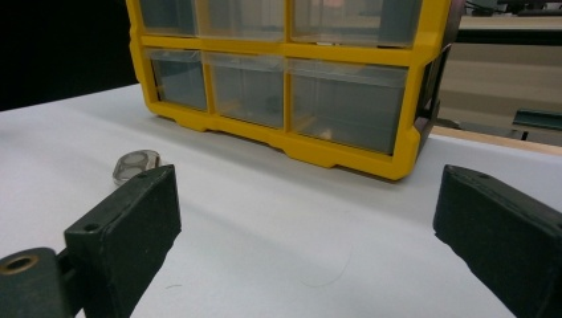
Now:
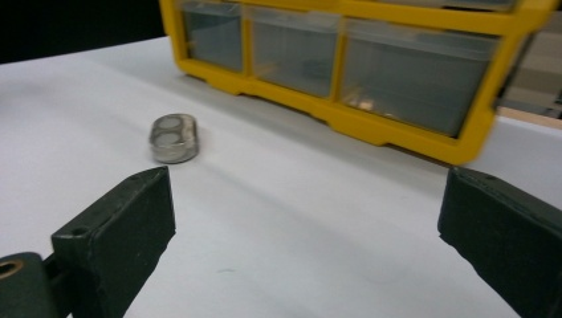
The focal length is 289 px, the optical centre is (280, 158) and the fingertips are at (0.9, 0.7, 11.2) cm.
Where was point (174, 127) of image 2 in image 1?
[138, 162]
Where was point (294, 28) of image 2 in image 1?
[248, 69]
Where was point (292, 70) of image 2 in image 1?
[255, 107]
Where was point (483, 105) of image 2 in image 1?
[404, 124]
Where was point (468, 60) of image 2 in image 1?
[388, 87]
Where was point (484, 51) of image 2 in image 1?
[398, 79]
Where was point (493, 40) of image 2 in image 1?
[404, 70]
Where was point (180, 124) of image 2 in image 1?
[144, 159]
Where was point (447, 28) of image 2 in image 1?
[367, 63]
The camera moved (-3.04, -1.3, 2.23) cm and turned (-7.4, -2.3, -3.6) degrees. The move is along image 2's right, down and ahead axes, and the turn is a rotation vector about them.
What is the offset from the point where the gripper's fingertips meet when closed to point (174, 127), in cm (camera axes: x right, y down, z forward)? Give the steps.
Same point in image 1: (138, 162)
Lens distortion: small
Corrected for the turn = (138, 162) rotated by (7.4, 2.3, 3.6) degrees = (152, 116)
Disparity in x = 152 - 174 = -22 px
Pixels from centre = 152 - 280 = -128 px
Depth = (focal length * move right - pixels from centre * move ahead) / disparity = (289 * (-3.04) - (-128) * 2.23) / (-22) = (-878.56 - (-285.44)) / (-22) = -593.12 / (-22) = 27.0 cm
Right of the camera = (x - centre x) * depth / focal length = (174 - 280) * 27.0 / 289 = -9.9 cm
Down from the camera = (y - centre y) * depth / focal length = (127 - 158) * 27.0 / 289 = -2.9 cm
From the fingertips = (right, down, depth) - fingertips = (-9.9, -2.9, 27.0) - (0.9, 0.7, 11.2) = (-10.8, -3.6, 15.8) cm
Is that point where the fingertips would close? no
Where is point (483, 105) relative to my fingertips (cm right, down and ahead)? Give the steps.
Same point in image 1: (404, 124)
Lens distortion: small
Corrected for the turn = (404, 124) rotated by (7.4, 2.3, 3.6) degrees = (424, 93)
Disparity in x = 424 - 483 = -59 px
Pixels from centre = 424 - 280 = 144 px
Depth = (focal length * move right - pixels from centre * move ahead) / disparity = (289 * (-3.04) - 144 * 2.23) / (-59) = (-878.56 - 321.12) / (-59) = -1199.68 / (-59) = 20.3 cm
Right of the camera: about 14.4 cm
Down from the camera: about -3.8 cm
From the fingertips = (right, down, depth) - fingertips = (14.4, -3.8, 20.3) - (0.9, 0.7, 11.2) = (13.5, -4.5, 9.1) cm
Is that point where the fingertips would close? no
